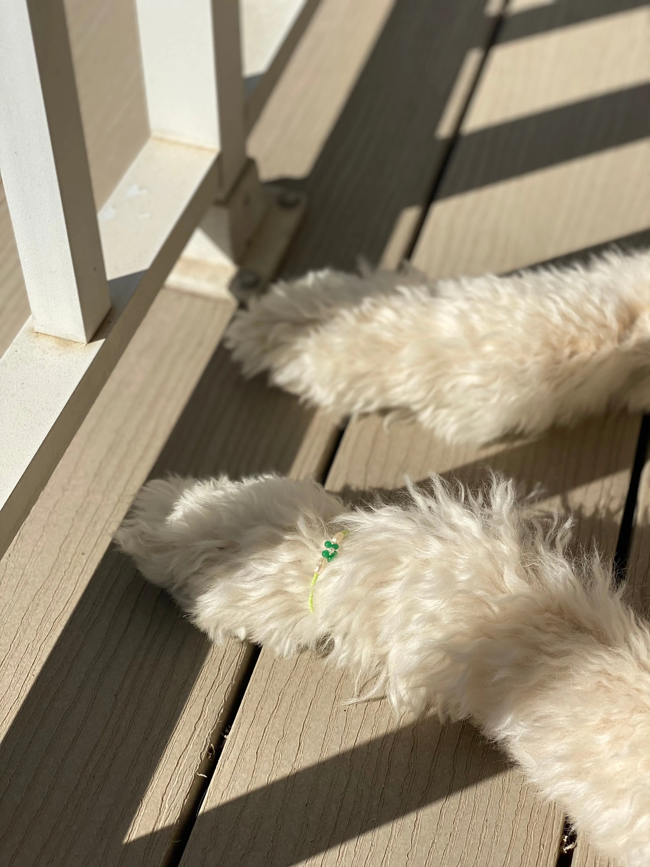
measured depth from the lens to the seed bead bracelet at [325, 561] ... 25.8 in
